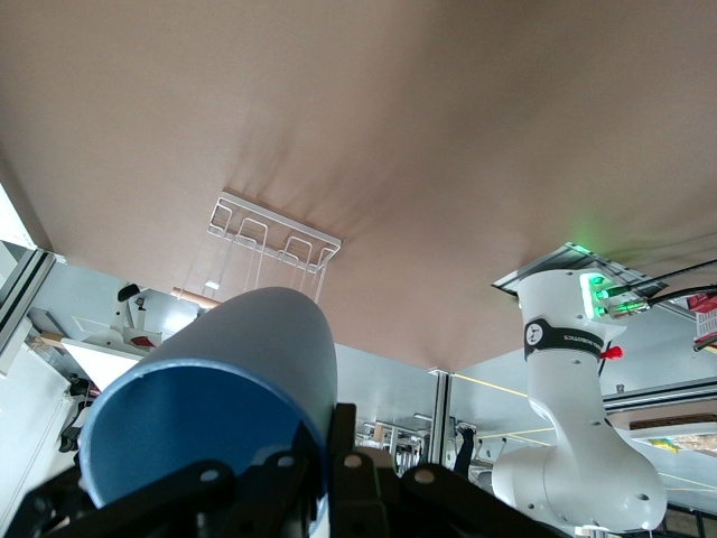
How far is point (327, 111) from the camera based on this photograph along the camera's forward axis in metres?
0.539

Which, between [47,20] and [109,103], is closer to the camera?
[47,20]

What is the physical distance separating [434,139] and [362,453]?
1.618 ft

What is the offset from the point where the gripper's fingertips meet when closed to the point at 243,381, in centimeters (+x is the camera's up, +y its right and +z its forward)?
(0.5, -4.7, 4.9)

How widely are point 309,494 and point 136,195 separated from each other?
782mm

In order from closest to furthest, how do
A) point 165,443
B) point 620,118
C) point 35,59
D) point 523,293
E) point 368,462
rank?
point 368,462 < point 165,443 < point 620,118 < point 35,59 < point 523,293

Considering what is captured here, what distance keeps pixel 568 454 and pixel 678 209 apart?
0.368m

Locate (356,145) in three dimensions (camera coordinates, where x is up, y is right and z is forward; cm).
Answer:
(16.9, -0.6, 58.2)

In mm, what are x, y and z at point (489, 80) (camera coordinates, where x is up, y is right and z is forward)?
(206, 138, 465)

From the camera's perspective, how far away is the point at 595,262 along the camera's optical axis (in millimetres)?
731

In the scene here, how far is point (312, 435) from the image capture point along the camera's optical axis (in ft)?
0.429

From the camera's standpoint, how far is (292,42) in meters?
0.463

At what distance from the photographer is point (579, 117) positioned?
487mm

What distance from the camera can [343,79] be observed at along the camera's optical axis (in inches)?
19.45

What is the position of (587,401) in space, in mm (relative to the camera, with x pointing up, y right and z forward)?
(-191, 329, 626)

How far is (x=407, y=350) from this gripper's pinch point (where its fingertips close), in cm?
112.6

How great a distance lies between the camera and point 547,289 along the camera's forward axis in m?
0.744

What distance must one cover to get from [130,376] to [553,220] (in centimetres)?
64.7

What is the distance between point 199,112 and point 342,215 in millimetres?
268

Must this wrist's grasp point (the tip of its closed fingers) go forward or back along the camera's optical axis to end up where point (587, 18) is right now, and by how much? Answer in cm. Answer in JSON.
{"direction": "forward", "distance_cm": 23.1}

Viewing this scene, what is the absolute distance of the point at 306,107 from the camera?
537 millimetres

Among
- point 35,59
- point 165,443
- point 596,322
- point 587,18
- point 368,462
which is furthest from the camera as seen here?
point 596,322

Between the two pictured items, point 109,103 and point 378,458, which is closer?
point 378,458

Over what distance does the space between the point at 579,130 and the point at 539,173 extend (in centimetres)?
8.0

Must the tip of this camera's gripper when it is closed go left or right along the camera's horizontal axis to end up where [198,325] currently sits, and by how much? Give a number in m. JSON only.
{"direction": "left", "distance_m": 0.047}

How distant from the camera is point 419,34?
17.04 inches

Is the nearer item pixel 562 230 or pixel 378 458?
pixel 378 458
